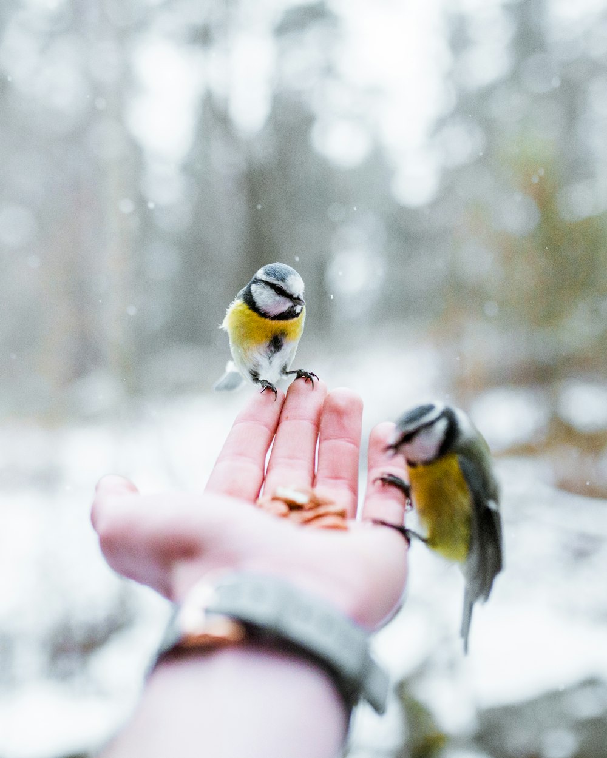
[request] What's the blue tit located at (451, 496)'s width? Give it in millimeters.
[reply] 44 mm.
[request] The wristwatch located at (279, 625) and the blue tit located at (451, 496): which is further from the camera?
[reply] The blue tit.
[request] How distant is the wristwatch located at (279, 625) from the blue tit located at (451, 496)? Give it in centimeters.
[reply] 11.3 cm.
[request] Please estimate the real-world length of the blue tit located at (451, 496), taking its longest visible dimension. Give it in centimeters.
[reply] 10.2 cm.
